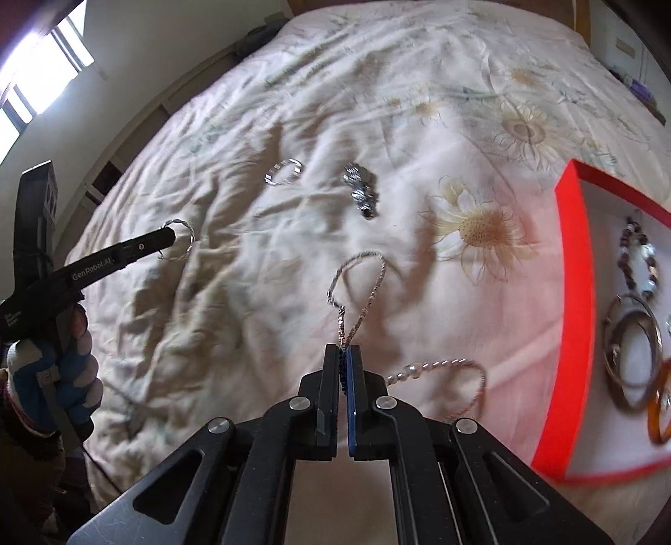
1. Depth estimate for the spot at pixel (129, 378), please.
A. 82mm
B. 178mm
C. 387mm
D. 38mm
B
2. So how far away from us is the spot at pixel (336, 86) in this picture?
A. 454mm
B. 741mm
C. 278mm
C
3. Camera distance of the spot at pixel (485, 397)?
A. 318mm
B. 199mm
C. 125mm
C
